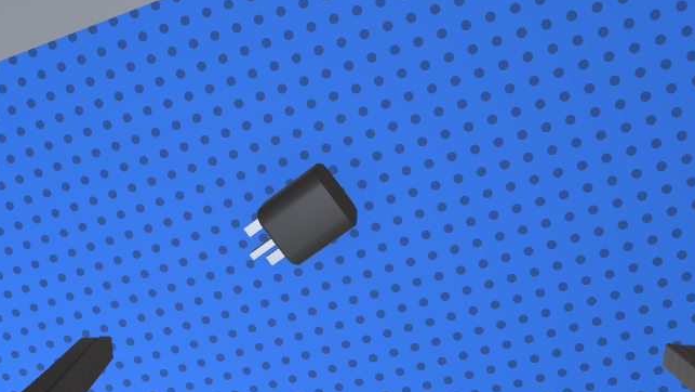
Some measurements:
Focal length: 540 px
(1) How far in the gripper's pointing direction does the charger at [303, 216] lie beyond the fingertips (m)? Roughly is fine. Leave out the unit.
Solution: 0.19
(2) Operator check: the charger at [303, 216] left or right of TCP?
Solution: left
